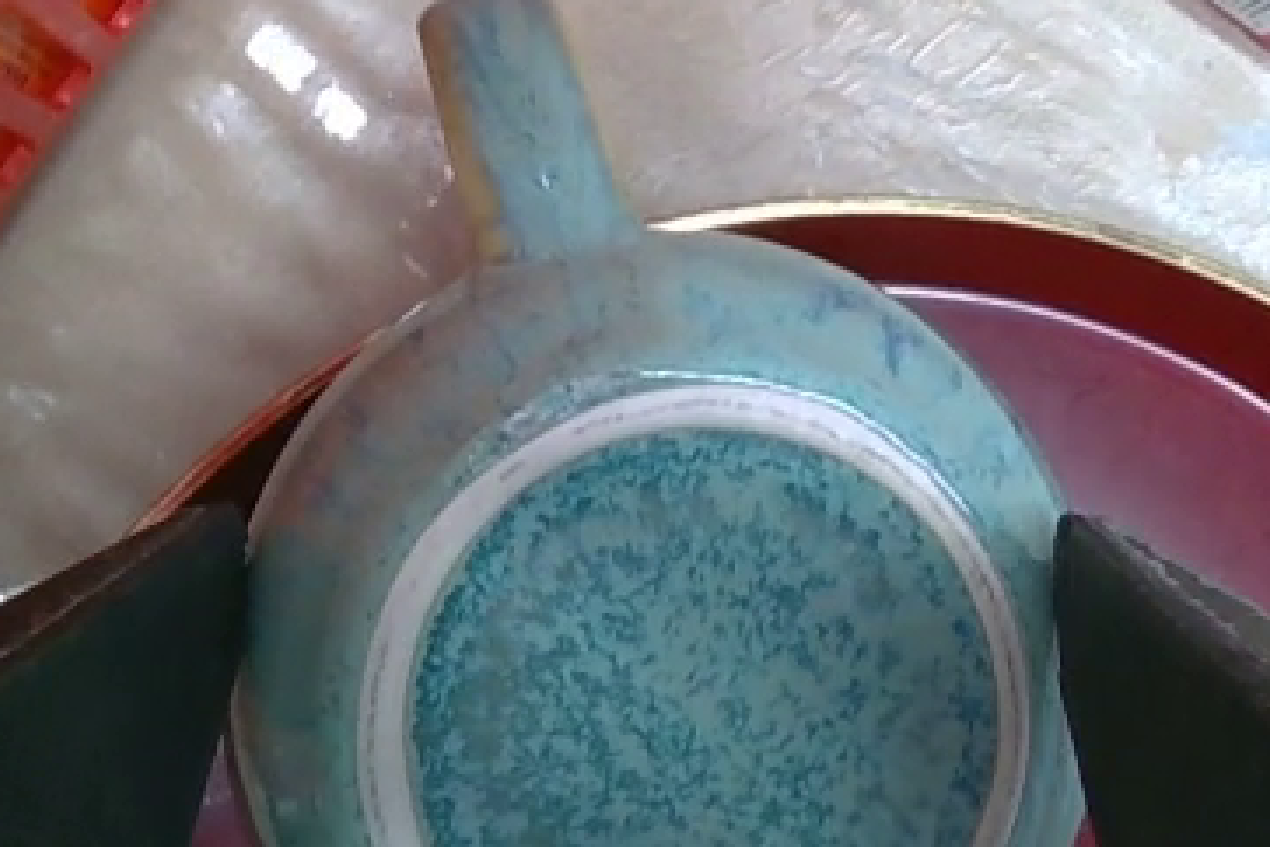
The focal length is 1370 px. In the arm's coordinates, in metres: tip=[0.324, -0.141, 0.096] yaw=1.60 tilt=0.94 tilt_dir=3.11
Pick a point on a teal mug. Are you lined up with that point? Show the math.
Teal mug: pixel (652, 740)
Going straight down, the gripper lands at: (643, 565)
Gap right in the image ≈ 0.001 m
Gap up in the image ≈ -0.016 m
Image right, in the arm's axes = (cos(yaw), sin(yaw)) = (cos(1.60), sin(1.60)) = (-0.029, 1.000)
Image up, in the arm's axes = (-sin(yaw), cos(yaw)) = (-1.000, -0.029)
Move = gap right × image right + gap up × image up = 0.001 × (-0.029, 1.000) + (-0.016) × (-1.000, -0.029) = (0.016, 0.001) m
New position = tip + move = (0.324, -0.141) + (0.016, 0.001) = (0.340, -0.140) m
Distance to move = √(0.016² + 0.001²) = 0.016 m
Lined up (within 0.02 m)? 0.016 < 0.02, so yes
